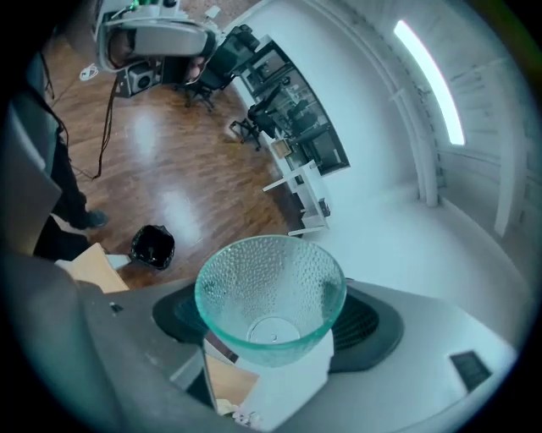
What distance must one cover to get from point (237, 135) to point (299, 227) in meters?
1.774

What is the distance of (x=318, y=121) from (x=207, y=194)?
6.933ft

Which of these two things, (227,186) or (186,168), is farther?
(227,186)

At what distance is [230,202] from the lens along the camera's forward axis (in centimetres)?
125.4

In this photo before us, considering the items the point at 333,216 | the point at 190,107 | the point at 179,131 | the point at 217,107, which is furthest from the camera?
the point at 333,216

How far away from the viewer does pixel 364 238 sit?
1.276 m

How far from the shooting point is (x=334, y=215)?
2117mm

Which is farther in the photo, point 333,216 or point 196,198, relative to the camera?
point 333,216

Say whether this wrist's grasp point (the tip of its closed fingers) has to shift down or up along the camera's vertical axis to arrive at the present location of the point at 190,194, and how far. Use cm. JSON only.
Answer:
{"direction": "up", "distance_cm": 19.8}

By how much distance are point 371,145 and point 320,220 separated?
144.5 cm

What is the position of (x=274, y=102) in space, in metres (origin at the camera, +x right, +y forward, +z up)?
(0.072, 2.020, 2.120)

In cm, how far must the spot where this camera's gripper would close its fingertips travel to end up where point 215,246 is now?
104.1

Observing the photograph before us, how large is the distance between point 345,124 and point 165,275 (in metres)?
2.695

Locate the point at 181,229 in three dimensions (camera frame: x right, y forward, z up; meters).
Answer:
(-0.664, 0.835, -0.128)

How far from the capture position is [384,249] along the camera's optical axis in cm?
98.0

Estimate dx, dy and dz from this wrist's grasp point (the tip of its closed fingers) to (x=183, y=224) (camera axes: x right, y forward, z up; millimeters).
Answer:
(-654, 747, -38)

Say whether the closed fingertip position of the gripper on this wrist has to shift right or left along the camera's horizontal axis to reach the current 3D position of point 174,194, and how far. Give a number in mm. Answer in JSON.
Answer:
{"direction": "left", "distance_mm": 739}

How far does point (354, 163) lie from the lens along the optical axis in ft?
5.740

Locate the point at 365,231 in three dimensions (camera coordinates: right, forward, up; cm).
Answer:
(115.8, 135.7, -23.2)

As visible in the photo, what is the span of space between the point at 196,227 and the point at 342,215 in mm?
2070

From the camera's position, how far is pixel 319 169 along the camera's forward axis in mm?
2257

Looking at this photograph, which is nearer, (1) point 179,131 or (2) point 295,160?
(1) point 179,131

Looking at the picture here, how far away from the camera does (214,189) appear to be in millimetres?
1147

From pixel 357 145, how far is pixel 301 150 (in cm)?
101.0

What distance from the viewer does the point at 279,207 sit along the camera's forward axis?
190.5 centimetres

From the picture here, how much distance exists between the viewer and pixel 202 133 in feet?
3.815

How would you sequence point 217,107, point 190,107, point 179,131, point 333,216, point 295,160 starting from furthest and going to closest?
point 295,160, point 333,216, point 217,107, point 190,107, point 179,131
